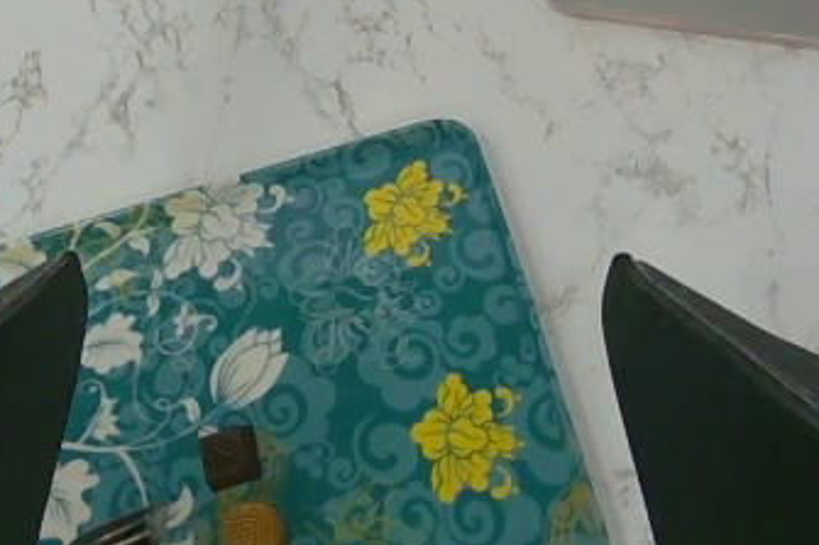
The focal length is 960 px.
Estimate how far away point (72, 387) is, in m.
0.14
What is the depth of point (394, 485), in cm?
45.8
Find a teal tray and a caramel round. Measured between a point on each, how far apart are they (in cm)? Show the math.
Teal tray: pixel (336, 301), depth ~ 51.5 cm
Caramel round: pixel (253, 534), depth ~ 44.4 cm
Offset in the image plane ~ 10.4 cm
Depth offset = 51.5 - 44.4 = 7.1 cm
Distance = sqrt(offset in the image plane**2 + depth offset**2) = sqrt(10.4**2 + 7.1**2) = 12.6 cm
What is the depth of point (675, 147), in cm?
52.4
